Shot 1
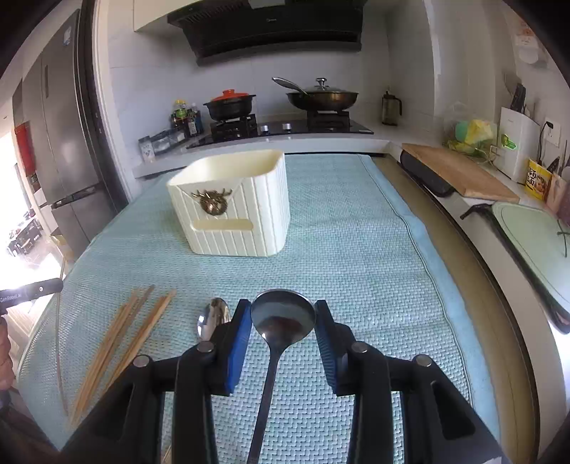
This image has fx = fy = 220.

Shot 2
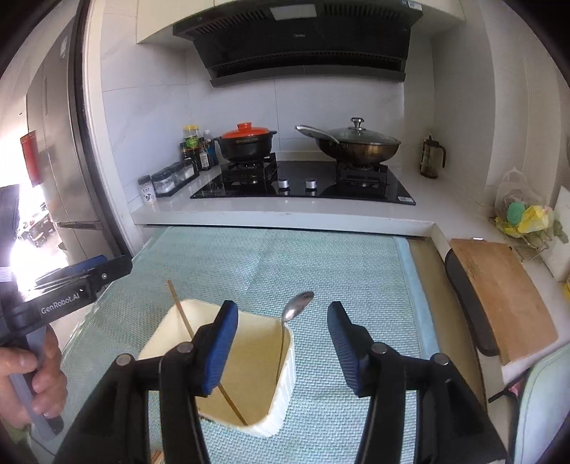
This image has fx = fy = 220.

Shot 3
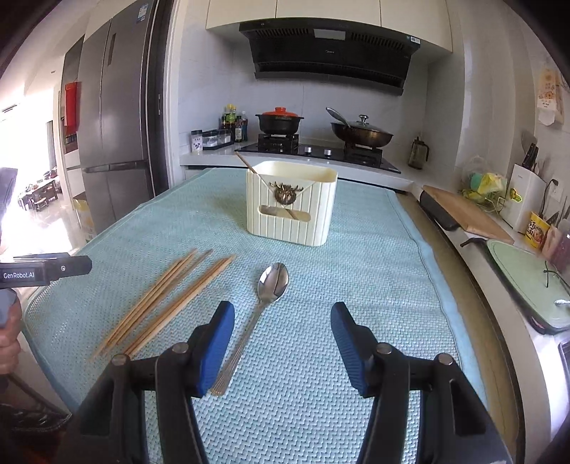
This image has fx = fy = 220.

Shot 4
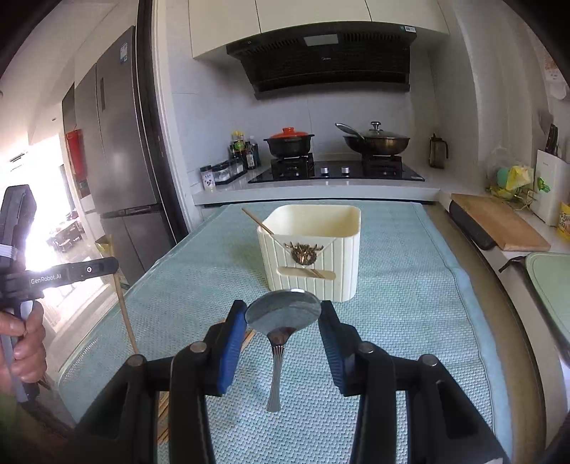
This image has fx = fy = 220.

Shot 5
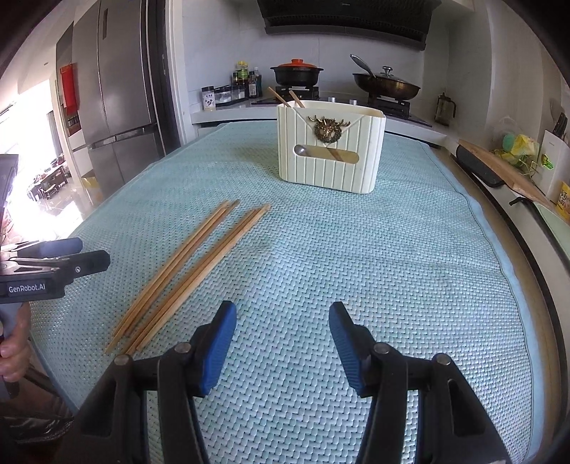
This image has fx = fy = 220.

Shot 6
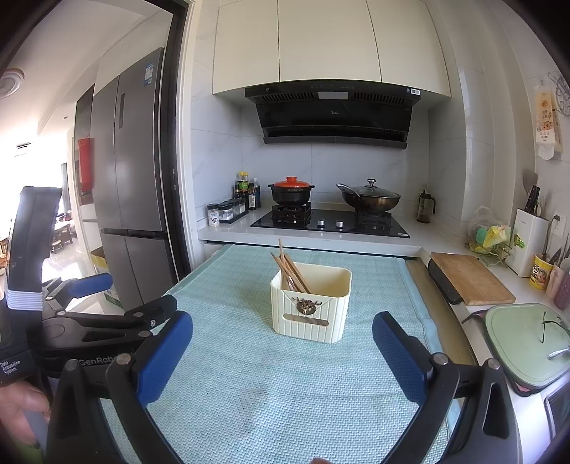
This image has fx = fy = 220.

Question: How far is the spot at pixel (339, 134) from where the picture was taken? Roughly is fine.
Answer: 112 cm

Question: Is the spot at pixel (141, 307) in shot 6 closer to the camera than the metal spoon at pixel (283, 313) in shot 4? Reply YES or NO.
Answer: NO

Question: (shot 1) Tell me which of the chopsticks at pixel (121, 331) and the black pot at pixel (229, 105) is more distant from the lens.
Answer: the black pot

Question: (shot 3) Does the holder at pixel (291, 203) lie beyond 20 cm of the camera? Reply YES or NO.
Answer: YES

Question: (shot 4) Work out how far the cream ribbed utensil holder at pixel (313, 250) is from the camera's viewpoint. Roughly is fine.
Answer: 31 cm

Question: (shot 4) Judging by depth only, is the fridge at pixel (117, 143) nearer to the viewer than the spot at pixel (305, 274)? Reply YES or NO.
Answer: NO

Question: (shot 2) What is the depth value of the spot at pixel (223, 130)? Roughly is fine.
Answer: 99 cm

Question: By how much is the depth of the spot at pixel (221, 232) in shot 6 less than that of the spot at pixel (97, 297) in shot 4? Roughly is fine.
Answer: 72 cm

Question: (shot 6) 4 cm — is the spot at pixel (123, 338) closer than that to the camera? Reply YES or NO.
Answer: NO

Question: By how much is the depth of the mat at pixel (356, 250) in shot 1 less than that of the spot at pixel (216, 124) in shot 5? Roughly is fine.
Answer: 47 cm

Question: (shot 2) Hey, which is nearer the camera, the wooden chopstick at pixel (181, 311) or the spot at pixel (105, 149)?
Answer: the wooden chopstick at pixel (181, 311)

